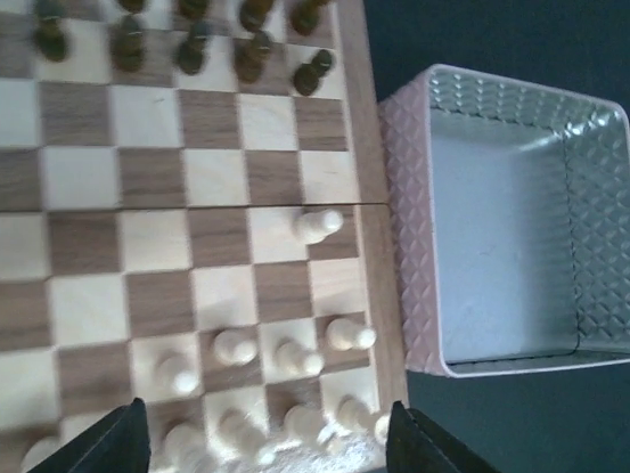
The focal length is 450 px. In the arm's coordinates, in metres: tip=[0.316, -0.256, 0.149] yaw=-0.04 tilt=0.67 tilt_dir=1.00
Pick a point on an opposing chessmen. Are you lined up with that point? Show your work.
Opposing chessmen: pixel (127, 42)
Spot straight below the gripper: (188, 383)
Gap right in the picture ≈ -0.031 m
Gap up in the picture ≈ 0.143 m
Picture right, in the arm's axes = (cos(yaw), sin(yaw)) = (cos(-0.04), sin(-0.04)) = (0.999, -0.040)
Picture up, in the arm's axes = (-sin(yaw), cos(yaw)) = (0.040, 0.999)
Move = gap right × picture right + gap up × picture up = -0.031 × (0.999, -0.040) + 0.143 × (0.040, 0.999) = (-0.025, 0.144) m
Target = tip + move = (0.316, -0.256) + (-0.025, 0.144) = (0.291, -0.112) m
Distance to move = √((-0.025)² + 0.144²) = 0.146 m
Lined up (within 0.02 m)? 0.146 ≥ 0.02, so no
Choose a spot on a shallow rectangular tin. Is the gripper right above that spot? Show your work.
Shallow rectangular tin: pixel (509, 170)
Spot straight below the gripper: (188, 383)
Gap right in the picture ≈ 0.235 m
Gap up in the picture ≈ 0.136 m
Picture right, in the arm's axes = (cos(yaw), sin(yaw)) = (cos(-0.04), sin(-0.04)) = (0.999, -0.040)
Picture up, in the arm's axes = (-sin(yaw), cos(yaw)) = (0.040, 0.999)
Move = gap right × picture right + gap up × picture up = 0.235 × (0.999, -0.040) + 0.136 × (0.040, 0.999) = (0.240, 0.126) m
Target = tip + move = (0.316, -0.256) + (0.240, 0.126) = (0.556, -0.130) m
Distance to move = √(0.240² + 0.126²) = 0.271 m
Lined up (within 0.02 m)? 0.271 ≥ 0.02, so no
